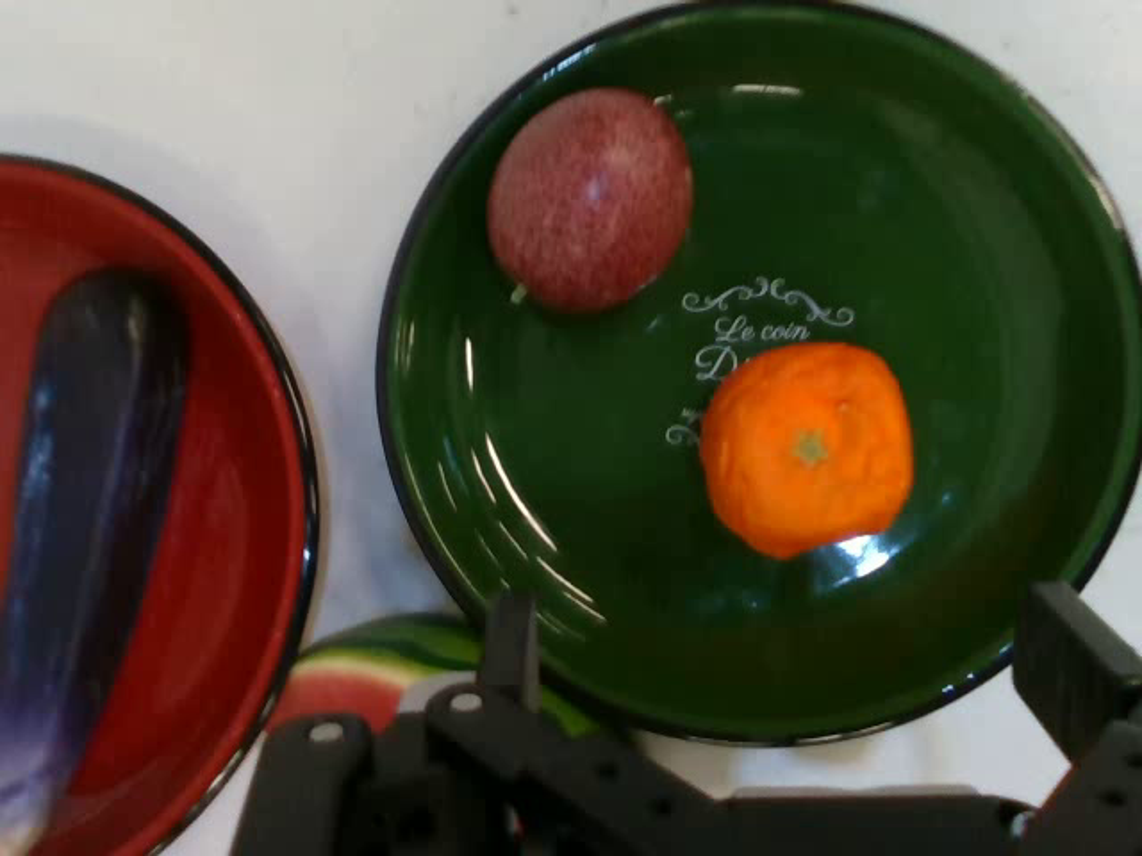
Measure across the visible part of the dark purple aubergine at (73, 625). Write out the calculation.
Real span ≈ 17.2 cm
Edges: (45, 822), (124, 271)
Apparent span = √((124 − 45)² + (822 − 271)²) = 557 px
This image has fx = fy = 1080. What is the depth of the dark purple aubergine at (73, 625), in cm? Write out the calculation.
Distance from the camera = focal length × real span ÷ apparent span = 1080 × 17.2 ÷ 557 = 33.4 cm
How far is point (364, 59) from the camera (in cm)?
37.7
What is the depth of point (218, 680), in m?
0.35
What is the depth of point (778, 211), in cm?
35.2
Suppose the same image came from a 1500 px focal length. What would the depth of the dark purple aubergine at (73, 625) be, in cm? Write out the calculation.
Distance from the camera = focal length × real span ÷ apparent span = 1500 × 17.2 ÷ 557 = 46.3 cm
